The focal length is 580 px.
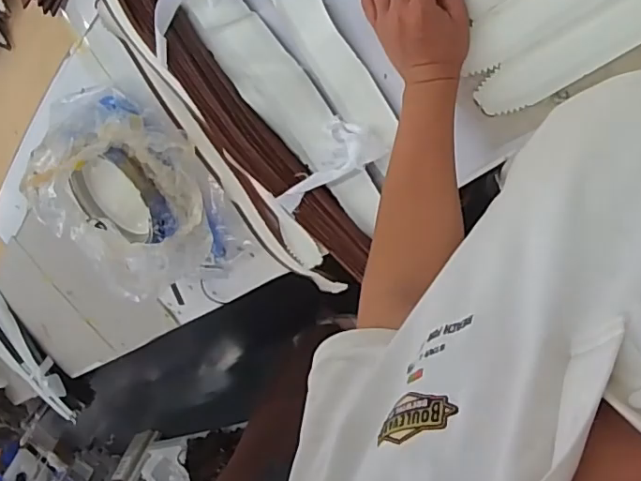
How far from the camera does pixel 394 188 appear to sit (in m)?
0.51

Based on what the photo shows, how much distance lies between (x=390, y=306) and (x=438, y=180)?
130 millimetres

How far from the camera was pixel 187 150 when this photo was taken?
72.8cm

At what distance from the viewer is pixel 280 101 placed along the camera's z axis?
0.63m

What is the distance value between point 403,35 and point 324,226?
25.9cm

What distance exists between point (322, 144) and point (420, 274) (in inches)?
9.44

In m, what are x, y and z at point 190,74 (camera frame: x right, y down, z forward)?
(-0.153, -0.173, 0.625)

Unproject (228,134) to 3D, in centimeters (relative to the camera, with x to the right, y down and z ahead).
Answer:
(-10.8, -11.4, 65.4)

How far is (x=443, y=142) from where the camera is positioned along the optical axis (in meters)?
0.53

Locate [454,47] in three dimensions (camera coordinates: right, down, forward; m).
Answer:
(0.124, -0.182, 0.513)

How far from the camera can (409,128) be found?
528 mm

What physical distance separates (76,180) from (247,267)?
0.29 m

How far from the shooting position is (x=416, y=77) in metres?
0.53

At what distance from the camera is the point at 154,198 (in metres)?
0.81

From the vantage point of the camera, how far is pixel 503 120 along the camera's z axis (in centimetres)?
56.8

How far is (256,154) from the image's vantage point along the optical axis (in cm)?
66.3
